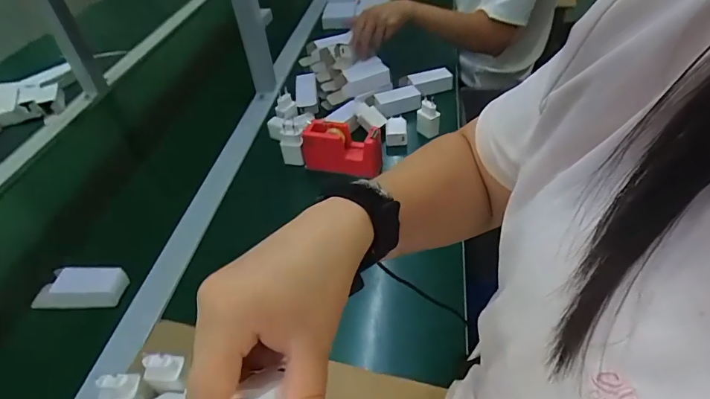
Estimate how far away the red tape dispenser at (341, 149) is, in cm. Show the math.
Edge pixels: (302, 142), (382, 154)
True size ≈ 14.2 cm
Apparent size = √((382 - 302)² + (154 - 142)²) = 81 px
Focal length ≈ 420 px
Distance = focal length × true size / apparent size = 420 × 14.2 / 81 = 73.6 cm
